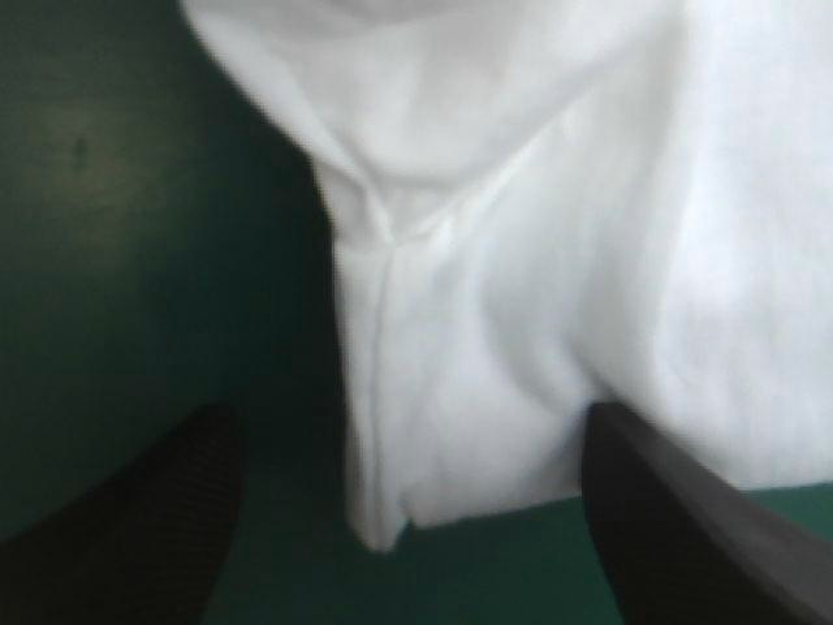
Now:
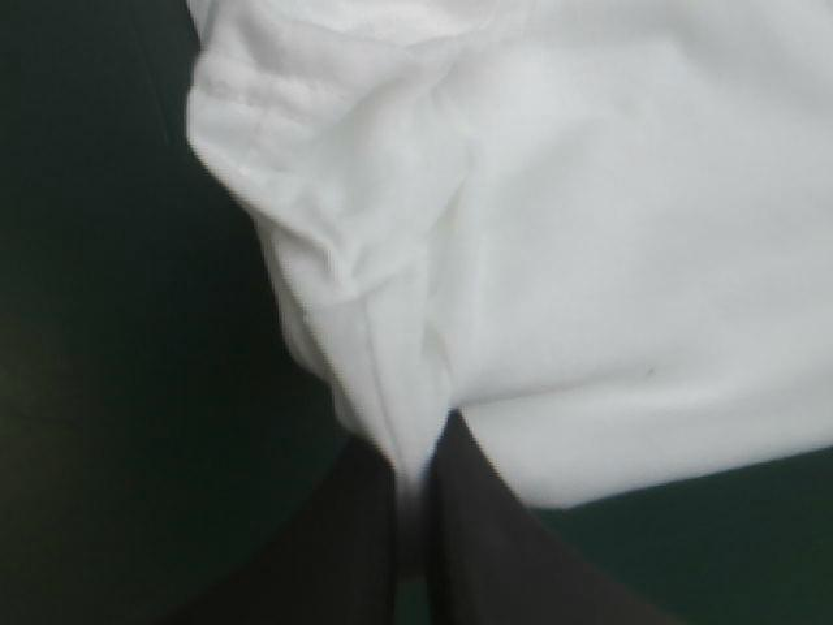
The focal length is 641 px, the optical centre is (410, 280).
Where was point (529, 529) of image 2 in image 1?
on the gripper
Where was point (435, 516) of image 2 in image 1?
on the gripper
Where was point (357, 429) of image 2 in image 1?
on the gripper
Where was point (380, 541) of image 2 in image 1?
on the gripper
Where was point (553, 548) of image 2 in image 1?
on the gripper
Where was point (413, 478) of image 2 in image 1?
moved
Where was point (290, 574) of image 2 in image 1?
on the gripper
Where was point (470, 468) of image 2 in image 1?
on the gripper
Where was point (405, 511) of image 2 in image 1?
on the gripper
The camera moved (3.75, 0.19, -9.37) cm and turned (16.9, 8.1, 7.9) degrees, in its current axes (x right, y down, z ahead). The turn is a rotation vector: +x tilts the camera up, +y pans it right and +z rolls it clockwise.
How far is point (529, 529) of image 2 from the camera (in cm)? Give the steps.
In image 1: it moves with the camera, so can't triangulate
Estimated depth: about 7.7 cm
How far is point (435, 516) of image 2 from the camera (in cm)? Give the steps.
In image 1: it moves with the camera, so can't triangulate
Estimated depth: about 9.0 cm
